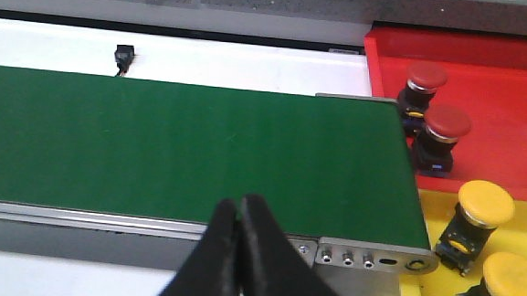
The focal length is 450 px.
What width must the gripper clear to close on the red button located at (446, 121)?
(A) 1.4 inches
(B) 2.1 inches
A

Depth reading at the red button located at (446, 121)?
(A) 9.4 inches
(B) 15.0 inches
B

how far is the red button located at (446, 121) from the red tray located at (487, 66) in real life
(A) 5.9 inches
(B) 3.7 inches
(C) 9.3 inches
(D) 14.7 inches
C

